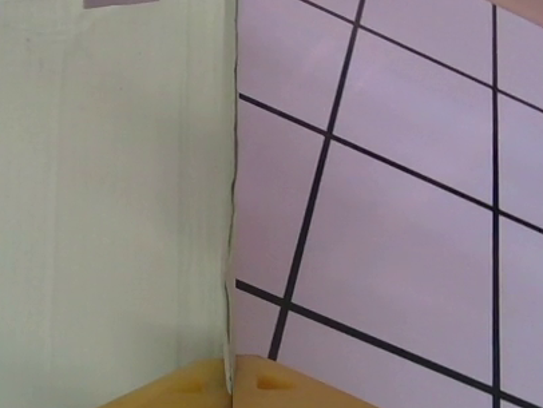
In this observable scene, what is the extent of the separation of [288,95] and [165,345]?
7.62 inches

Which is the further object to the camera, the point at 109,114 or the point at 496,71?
the point at 496,71

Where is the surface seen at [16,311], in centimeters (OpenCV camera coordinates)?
(-6.2, 2.6, 12.4)

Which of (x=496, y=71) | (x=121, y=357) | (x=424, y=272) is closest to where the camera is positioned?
(x=121, y=357)

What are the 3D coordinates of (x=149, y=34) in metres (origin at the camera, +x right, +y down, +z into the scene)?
(-0.031, -0.042, 0.128)

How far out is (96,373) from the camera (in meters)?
0.118

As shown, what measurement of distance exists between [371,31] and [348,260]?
0.549 feet

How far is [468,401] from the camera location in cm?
23.1

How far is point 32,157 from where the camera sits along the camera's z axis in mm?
129

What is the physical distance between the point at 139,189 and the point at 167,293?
25 mm

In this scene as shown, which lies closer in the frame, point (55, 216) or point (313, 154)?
point (55, 216)

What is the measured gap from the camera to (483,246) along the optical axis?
0.918ft

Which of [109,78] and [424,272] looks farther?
[424,272]

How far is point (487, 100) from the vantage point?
1.131 ft

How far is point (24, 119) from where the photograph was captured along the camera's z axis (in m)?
0.132

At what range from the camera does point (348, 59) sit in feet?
1.045

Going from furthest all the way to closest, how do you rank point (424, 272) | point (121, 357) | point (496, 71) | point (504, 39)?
point (504, 39)
point (496, 71)
point (424, 272)
point (121, 357)

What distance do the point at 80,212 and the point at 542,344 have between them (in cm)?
22.9

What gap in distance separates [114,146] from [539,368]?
22.3cm

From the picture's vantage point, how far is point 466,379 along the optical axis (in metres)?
0.237

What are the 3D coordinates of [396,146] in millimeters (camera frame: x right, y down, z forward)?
(67, -32, 295)

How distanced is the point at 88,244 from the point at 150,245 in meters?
0.015

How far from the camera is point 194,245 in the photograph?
0.121 m
